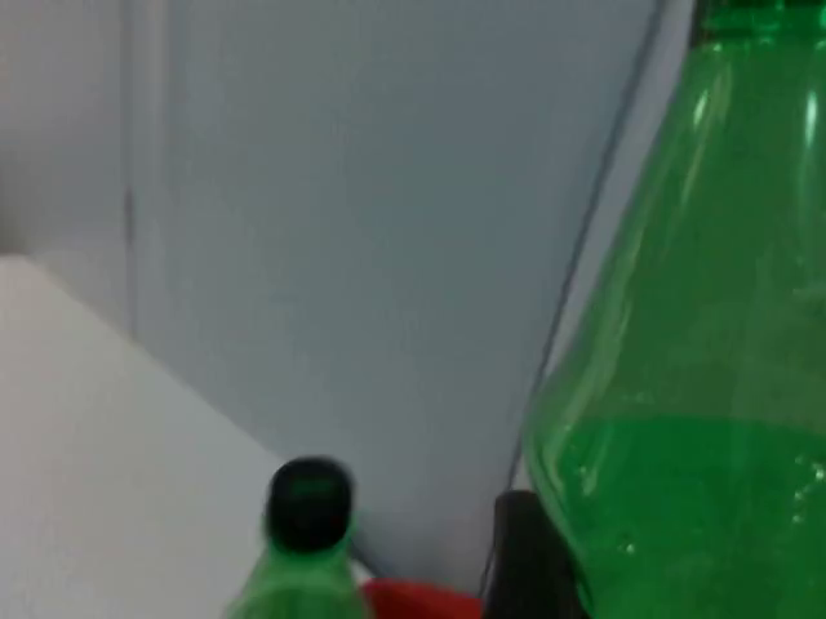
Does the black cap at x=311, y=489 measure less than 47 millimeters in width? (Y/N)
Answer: Y
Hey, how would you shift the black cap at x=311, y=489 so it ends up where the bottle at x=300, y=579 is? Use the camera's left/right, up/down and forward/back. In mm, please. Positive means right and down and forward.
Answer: -4, 31, 4
